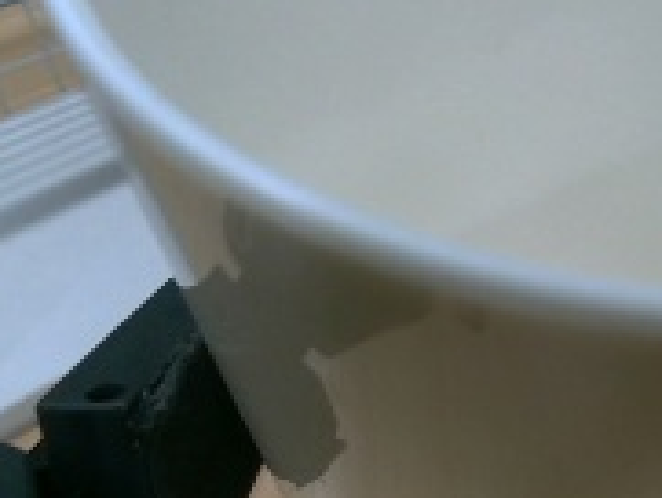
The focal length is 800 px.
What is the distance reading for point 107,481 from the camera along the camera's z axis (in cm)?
7.3

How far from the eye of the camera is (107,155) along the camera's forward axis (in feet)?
1.143

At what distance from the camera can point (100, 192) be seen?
1.085 ft

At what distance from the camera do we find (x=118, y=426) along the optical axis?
7.0 cm
